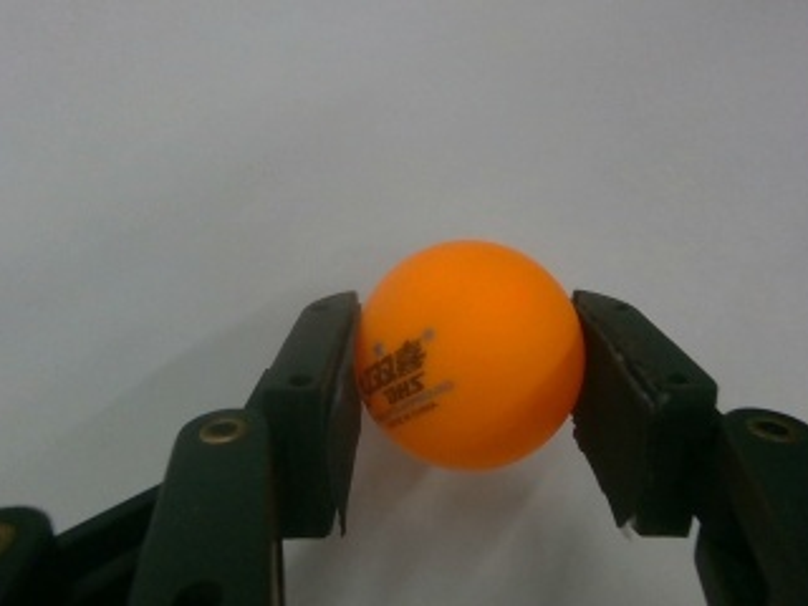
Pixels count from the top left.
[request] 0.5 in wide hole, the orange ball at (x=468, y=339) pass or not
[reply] nope
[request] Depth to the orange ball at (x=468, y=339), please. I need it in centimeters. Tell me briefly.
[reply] Along the camera's viewing axis, the orange ball at (x=468, y=339) is 6.7 cm out.
